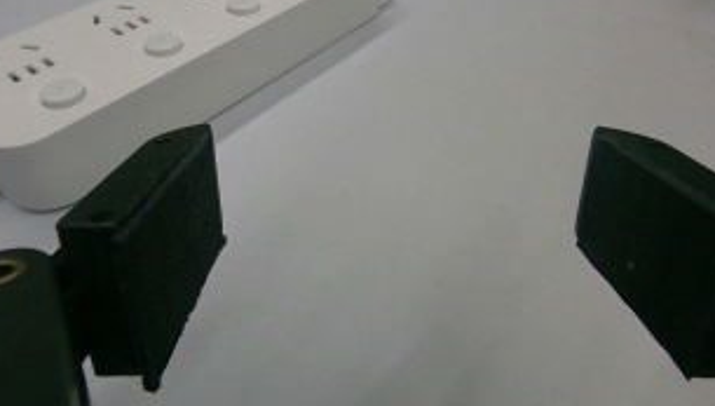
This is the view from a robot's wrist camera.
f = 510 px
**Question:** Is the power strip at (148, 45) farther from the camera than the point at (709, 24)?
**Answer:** No.

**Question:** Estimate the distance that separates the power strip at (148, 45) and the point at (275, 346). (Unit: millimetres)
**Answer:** 128 millimetres.

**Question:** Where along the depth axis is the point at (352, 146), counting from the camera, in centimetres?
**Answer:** 21 centimetres.

